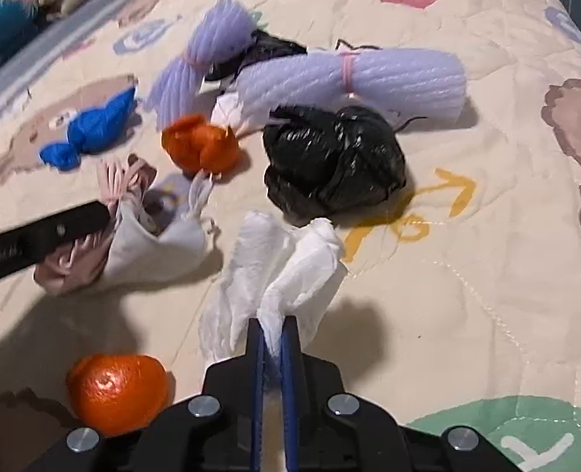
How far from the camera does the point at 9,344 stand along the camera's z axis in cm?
20.7

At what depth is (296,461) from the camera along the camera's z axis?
0.229 feet

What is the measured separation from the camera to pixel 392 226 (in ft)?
0.645

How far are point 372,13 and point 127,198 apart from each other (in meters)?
0.320

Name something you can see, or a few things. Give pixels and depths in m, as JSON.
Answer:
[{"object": "white tissue", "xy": [288, 266], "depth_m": 0.131}, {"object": "whole mandarin", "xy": [117, 392], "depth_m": 0.153}]

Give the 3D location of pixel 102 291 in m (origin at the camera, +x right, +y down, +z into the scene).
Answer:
(-0.115, 0.035, 0.219)

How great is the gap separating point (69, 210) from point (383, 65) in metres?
0.204

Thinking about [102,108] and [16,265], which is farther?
[102,108]

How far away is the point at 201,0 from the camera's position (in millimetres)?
544

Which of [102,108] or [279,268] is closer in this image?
[279,268]

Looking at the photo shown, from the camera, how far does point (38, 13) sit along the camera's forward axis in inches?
46.00

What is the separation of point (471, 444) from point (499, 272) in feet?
0.373

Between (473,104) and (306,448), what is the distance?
0.246 m

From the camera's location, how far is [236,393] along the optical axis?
9.0 cm

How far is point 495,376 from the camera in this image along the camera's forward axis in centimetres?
13.3

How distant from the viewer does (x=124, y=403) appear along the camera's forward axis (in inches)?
5.98

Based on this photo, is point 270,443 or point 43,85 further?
point 43,85

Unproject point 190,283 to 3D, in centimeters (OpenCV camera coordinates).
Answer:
(-5.5, 2.6, 20.9)
